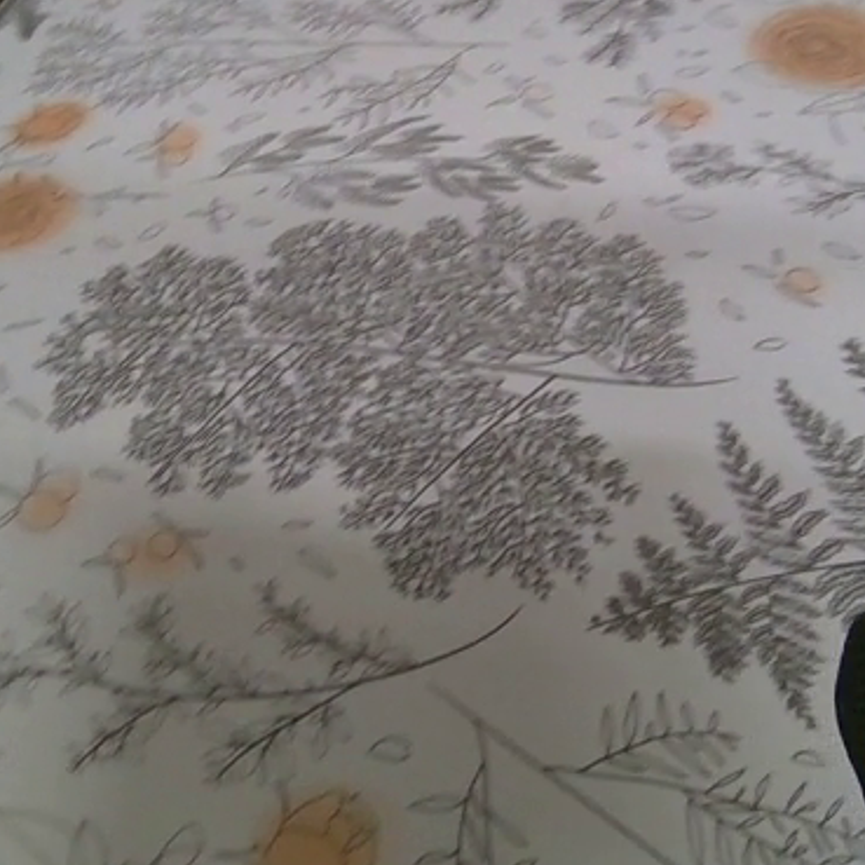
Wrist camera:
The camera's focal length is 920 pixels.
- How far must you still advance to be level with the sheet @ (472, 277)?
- 14.2 cm
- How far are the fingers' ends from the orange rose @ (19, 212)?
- 21.0 cm
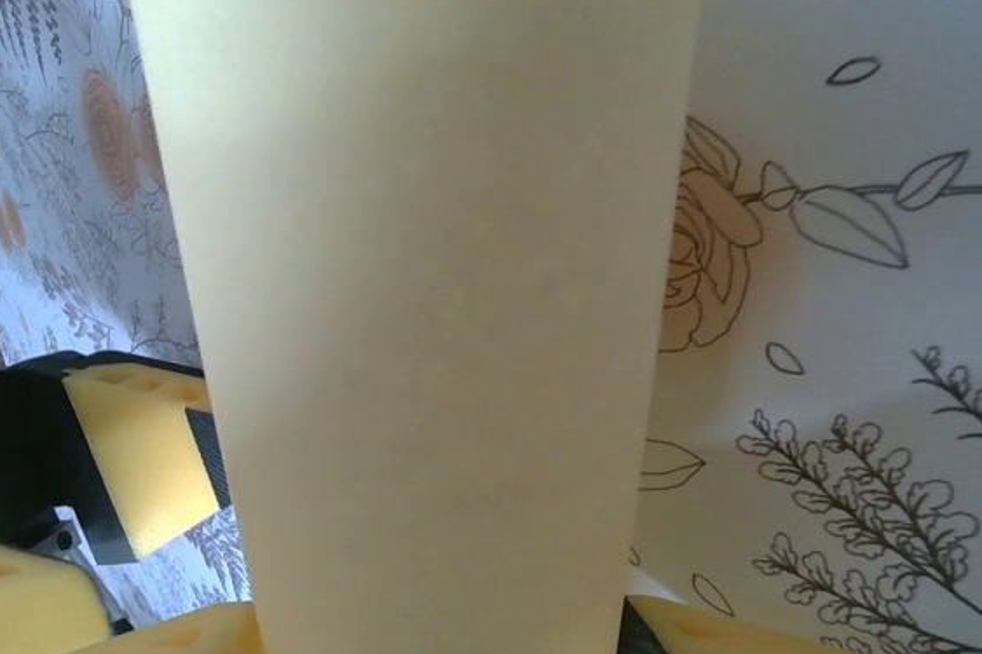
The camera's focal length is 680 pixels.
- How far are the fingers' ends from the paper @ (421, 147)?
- 6.8 cm
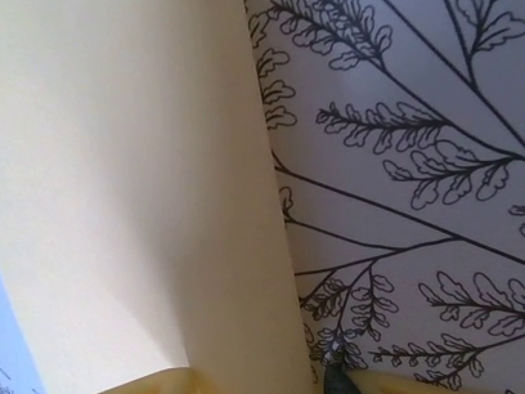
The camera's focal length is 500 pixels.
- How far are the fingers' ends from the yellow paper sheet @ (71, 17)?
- 7.3 cm
